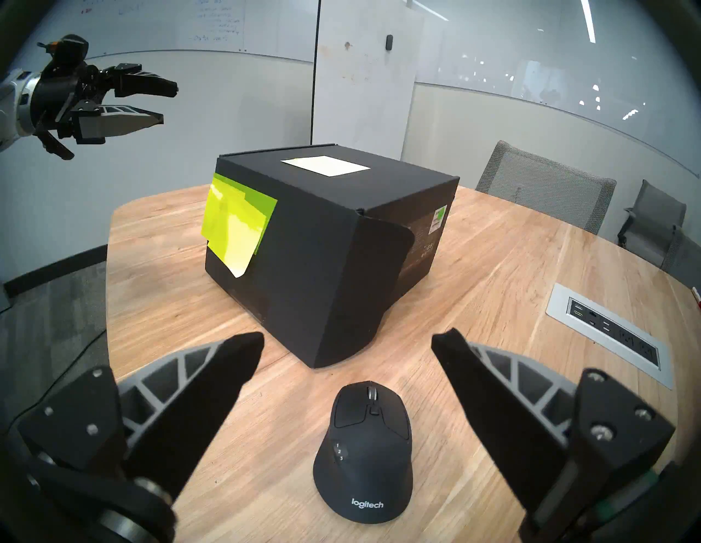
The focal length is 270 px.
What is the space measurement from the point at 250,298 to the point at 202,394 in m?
0.228

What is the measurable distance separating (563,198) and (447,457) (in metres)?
0.969

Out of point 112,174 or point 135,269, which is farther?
point 112,174

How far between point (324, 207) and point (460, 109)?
2.803 m

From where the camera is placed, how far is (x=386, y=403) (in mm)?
202

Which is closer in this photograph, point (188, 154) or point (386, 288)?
point (386, 288)

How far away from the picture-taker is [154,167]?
152.5 centimetres

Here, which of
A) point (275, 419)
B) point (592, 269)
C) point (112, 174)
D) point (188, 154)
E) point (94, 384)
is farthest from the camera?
point (188, 154)

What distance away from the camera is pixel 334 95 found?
6.311 ft

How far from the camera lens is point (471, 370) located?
81 millimetres

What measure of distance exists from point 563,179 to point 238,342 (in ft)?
3.589

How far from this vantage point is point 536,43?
66.52 inches

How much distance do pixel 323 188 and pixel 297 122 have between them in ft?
7.239

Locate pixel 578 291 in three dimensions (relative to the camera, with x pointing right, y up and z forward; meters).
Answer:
(0.417, -0.050, 0.422)

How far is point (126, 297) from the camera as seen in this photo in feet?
0.985

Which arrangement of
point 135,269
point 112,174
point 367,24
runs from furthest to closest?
point 367,24 > point 112,174 > point 135,269

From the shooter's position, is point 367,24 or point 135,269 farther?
point 367,24

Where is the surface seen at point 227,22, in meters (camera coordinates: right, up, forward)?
(-0.758, 1.525, 1.389)

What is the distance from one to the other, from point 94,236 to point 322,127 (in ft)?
5.764

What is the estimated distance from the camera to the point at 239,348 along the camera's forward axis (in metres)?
0.091

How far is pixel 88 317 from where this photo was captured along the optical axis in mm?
1177

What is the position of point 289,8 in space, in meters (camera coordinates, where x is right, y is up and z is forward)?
(-0.414, 1.821, 1.588)

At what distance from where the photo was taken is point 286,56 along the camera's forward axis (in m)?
1.782
